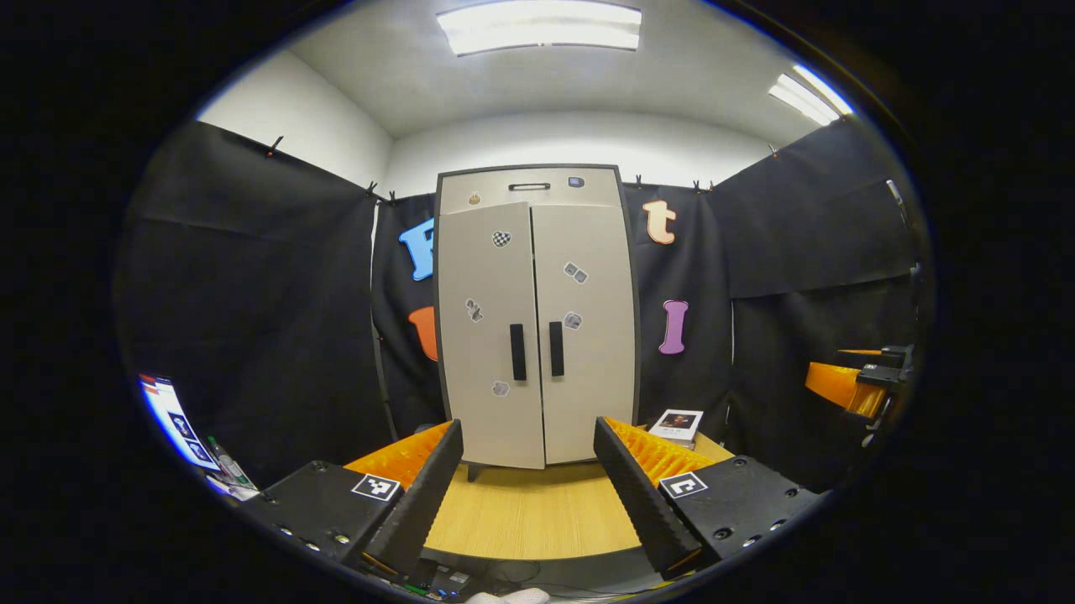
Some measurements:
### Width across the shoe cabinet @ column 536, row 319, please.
48.8 cm

